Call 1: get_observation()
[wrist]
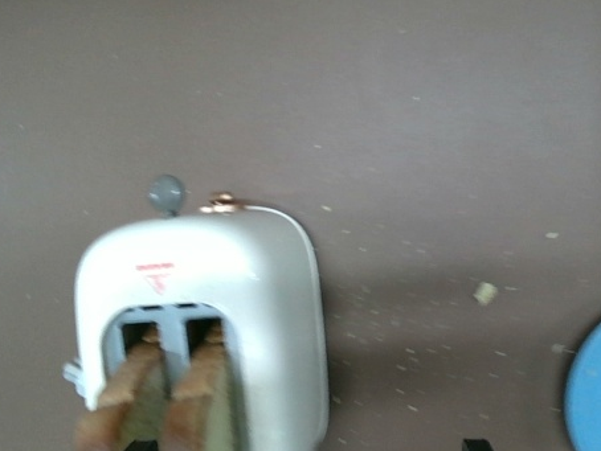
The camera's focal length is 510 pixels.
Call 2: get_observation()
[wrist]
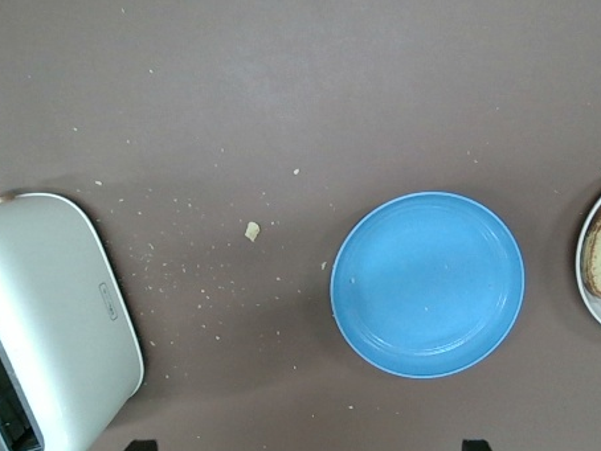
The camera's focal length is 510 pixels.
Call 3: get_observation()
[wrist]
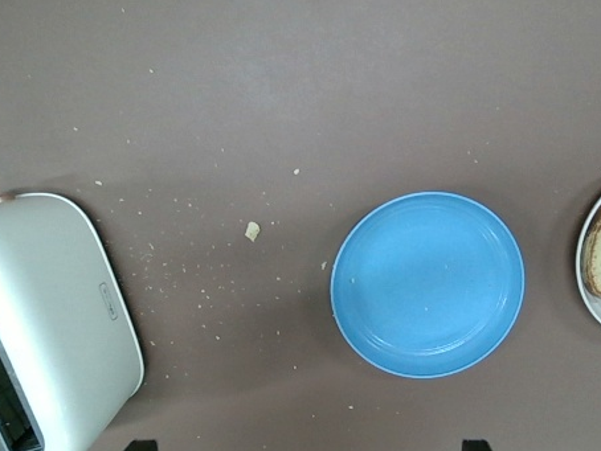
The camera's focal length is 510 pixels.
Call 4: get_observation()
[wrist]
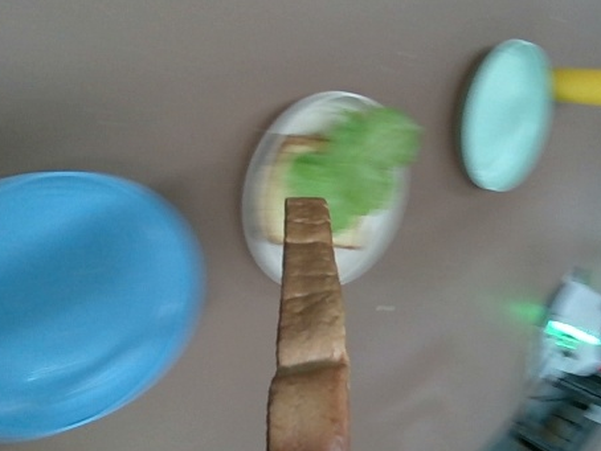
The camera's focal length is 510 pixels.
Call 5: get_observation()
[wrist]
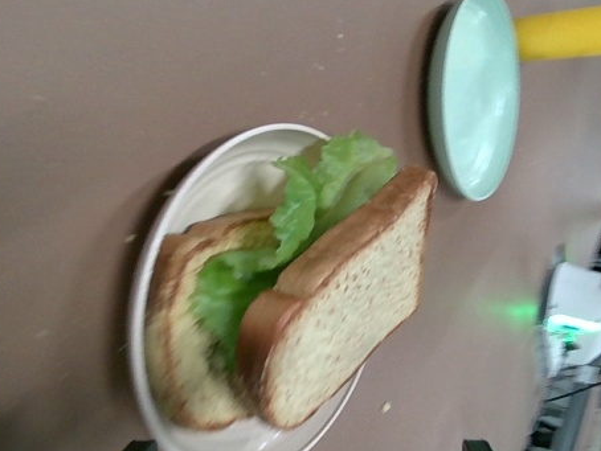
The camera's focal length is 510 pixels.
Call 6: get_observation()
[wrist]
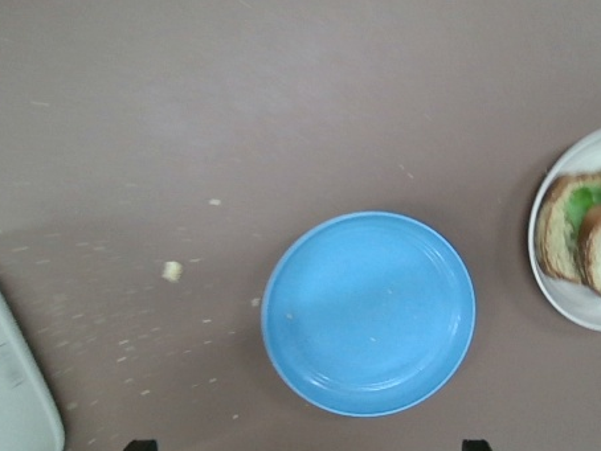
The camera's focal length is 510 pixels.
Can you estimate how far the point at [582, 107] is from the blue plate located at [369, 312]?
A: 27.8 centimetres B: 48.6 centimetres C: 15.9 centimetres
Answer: A: 27.8 centimetres
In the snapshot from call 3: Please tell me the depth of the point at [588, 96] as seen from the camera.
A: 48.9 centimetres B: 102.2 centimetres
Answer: A: 48.9 centimetres
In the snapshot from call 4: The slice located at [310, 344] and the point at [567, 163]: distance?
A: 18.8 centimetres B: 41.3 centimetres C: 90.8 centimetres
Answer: C: 90.8 centimetres
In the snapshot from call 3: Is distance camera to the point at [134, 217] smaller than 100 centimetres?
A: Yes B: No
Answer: A: Yes
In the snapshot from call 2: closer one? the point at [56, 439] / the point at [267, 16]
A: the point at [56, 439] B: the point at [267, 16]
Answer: A: the point at [56, 439]
